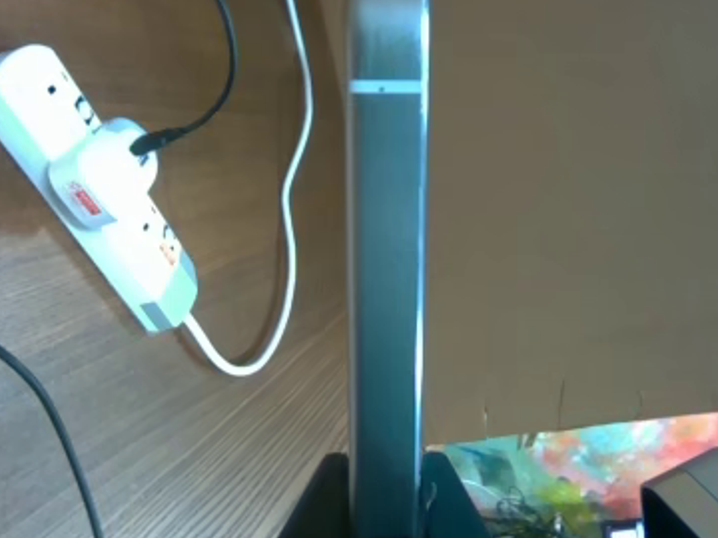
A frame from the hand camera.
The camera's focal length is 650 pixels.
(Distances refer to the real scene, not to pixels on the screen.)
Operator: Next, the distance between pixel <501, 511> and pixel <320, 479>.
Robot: 262.9 centimetres
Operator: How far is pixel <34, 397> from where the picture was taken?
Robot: 38.3 centimetres
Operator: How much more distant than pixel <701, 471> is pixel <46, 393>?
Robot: 24.2 centimetres
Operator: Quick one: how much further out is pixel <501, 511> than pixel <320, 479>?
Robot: 240.3 centimetres
